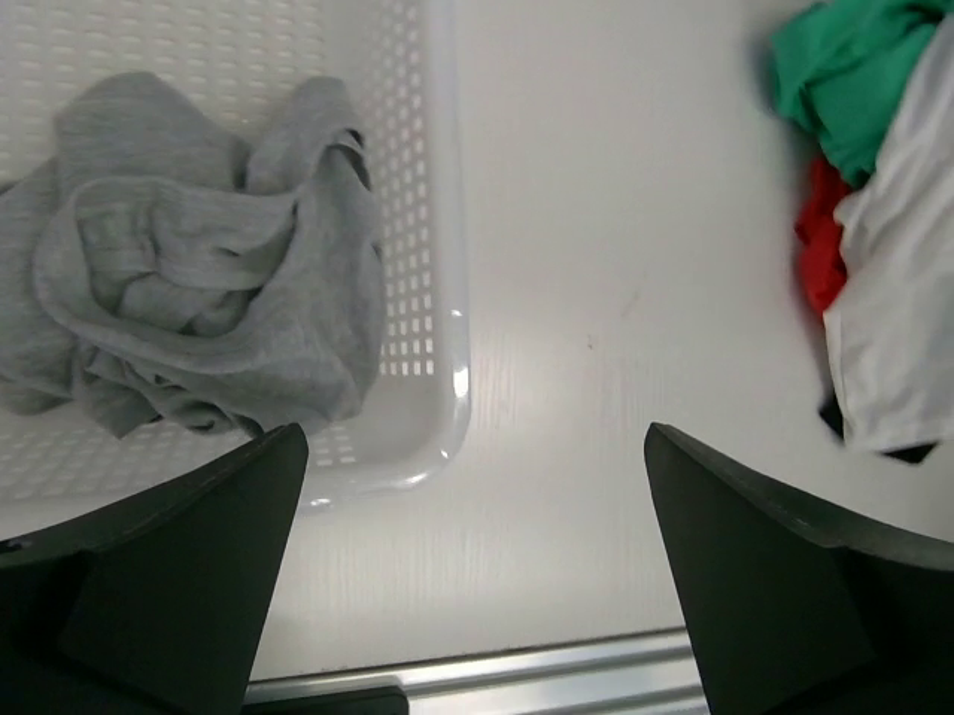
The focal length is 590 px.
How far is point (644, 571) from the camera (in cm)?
41.4
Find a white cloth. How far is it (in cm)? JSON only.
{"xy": [889, 323], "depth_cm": 42.8}
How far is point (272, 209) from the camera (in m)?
0.266
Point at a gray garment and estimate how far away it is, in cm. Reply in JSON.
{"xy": [190, 274], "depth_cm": 25.5}
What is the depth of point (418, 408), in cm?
27.9
